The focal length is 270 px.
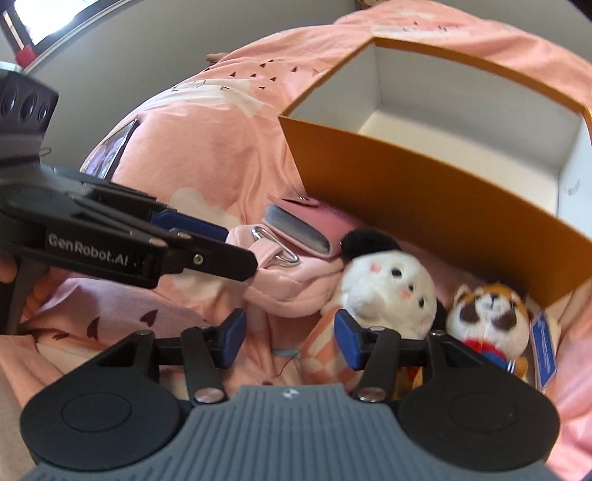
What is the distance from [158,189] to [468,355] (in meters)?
0.25

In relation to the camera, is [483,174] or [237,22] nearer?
[483,174]

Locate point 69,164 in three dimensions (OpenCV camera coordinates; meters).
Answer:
(-1.079, -0.409, 0.968)

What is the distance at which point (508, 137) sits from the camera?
0.861ft

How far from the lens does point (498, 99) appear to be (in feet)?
0.76

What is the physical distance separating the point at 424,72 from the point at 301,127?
21.6 centimetres

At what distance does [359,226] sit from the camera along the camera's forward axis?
0.852 feet

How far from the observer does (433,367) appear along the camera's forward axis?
6.5 cm

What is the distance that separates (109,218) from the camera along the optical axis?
0.09 m

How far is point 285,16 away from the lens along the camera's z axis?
1222 millimetres

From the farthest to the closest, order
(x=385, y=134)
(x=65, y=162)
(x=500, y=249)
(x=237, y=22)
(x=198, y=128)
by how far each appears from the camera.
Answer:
1. (x=237, y=22)
2. (x=65, y=162)
3. (x=385, y=134)
4. (x=198, y=128)
5. (x=500, y=249)

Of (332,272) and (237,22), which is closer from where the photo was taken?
(332,272)

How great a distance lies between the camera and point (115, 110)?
994 mm

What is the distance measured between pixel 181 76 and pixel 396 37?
3.723ft

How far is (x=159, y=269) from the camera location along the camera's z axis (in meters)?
0.10

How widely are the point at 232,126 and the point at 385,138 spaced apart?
0.639 ft

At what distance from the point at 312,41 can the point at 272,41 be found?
92 mm

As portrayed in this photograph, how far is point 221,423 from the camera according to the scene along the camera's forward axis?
0.05 m

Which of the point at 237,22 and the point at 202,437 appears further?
the point at 237,22

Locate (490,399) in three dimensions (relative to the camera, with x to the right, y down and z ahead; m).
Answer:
(0.046, 0.035, 0.045)

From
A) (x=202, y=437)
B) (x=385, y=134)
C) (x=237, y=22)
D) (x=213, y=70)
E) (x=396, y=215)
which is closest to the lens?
(x=202, y=437)

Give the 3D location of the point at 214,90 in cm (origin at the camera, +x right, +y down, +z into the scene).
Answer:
(-11.2, -22.8, 34.1)

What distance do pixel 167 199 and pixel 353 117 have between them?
9.70 inches
